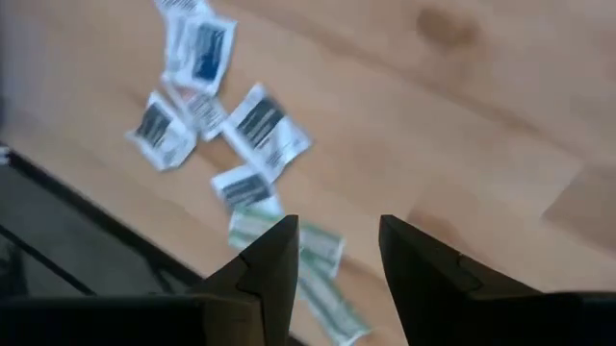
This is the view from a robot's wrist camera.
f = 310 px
Q: I want to know how far the surface at (x=283, y=225) is from the camera.
A: 0.096 m
B: 0.049 m
A: A
Q: I want to know how far the surface at (x=220, y=175) is from the camera.
A: 0.242 m
B: 0.059 m
C: 0.151 m
D: 0.094 m
A: A
Q: I want to know how far the surface at (x=434, y=178) is from the camera.
A: 0.104 m
B: 0.193 m
A: B
Q: I want to know how far the surface at (x=36, y=32) is from the camera.
A: 0.157 m
B: 0.093 m
C: 0.267 m
A: C
Q: I want to know how far the surface at (x=400, y=139) is from the camera.
A: 0.095 m
B: 0.193 m
A: B
Q: I want to know how far the surface at (x=120, y=211) is from the camera.
A: 0.457 m
B: 0.189 m
C: 0.294 m
D: 0.122 m
A: C
Q: Range to the surface at (x=328, y=131)?
A: 0.207 m
B: 0.068 m
C: 0.119 m
A: A
